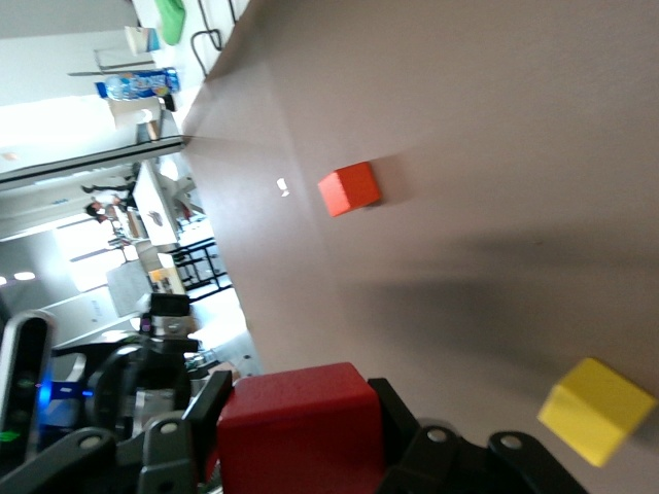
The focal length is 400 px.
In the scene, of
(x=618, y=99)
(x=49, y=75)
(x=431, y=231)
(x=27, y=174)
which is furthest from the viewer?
(x=49, y=75)

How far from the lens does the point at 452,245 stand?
40.9cm

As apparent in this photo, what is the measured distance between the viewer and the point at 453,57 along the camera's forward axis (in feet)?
1.098

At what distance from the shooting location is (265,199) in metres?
0.817

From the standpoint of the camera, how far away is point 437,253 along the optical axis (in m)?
0.433

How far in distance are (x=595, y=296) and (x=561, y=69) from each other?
16.6 centimetres

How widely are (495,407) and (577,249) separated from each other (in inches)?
8.64

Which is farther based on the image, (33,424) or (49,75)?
(49,75)

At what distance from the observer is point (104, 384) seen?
341mm

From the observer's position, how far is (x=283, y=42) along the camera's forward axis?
56.2cm

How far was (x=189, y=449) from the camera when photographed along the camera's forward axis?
0.105 m

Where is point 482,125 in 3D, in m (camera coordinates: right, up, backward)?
(0.126, 0.104, -0.332)

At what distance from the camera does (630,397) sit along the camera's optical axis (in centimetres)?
28.7

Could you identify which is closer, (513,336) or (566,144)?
(566,144)

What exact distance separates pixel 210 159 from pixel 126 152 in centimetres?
30.8

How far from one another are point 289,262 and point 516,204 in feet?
1.804

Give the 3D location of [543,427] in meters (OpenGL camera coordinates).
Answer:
(0.205, -0.174, -0.383)
